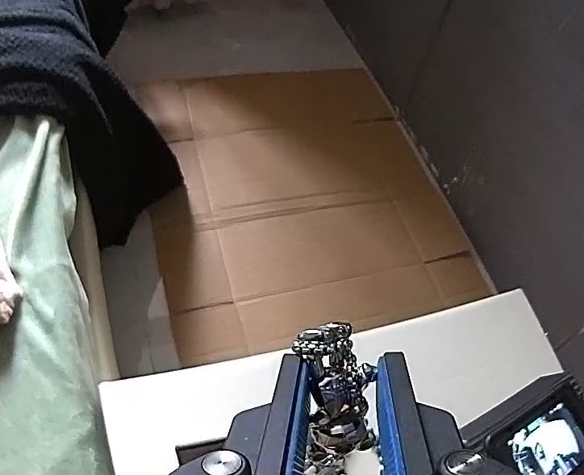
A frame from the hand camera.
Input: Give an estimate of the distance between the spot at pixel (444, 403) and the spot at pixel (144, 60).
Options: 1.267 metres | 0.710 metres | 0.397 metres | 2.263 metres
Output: 1.267 metres
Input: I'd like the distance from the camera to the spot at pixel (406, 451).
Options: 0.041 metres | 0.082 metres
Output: 0.082 metres
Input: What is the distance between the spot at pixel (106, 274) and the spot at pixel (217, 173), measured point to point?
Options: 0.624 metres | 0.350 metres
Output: 0.350 metres
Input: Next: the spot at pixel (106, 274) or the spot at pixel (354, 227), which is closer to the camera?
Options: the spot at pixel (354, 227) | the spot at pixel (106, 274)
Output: the spot at pixel (106, 274)
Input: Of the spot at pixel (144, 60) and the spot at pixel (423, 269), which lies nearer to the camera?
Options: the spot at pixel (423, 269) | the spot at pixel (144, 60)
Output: the spot at pixel (423, 269)
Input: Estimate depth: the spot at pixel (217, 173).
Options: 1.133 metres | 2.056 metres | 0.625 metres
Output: 1.133 metres
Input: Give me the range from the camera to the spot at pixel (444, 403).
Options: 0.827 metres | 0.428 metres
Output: 0.428 metres
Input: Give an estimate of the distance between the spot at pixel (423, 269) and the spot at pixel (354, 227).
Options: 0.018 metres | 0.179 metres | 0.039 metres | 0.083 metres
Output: 0.179 metres
